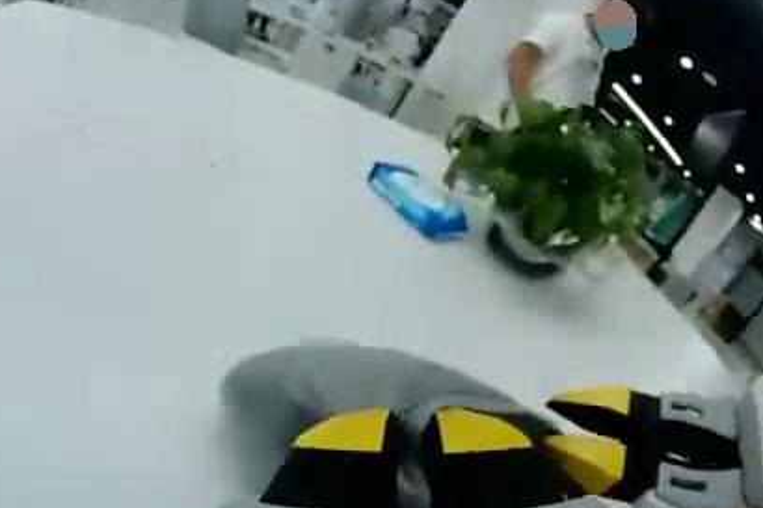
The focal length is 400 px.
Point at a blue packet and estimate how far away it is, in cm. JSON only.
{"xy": [419, 200], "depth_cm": 61.8}
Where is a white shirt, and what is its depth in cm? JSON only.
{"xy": [572, 53], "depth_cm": 142.4}
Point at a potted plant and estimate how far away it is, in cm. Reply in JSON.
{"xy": [564, 173], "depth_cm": 59.9}
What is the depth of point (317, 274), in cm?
39.5
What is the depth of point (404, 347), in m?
0.373
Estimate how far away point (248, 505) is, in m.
0.061
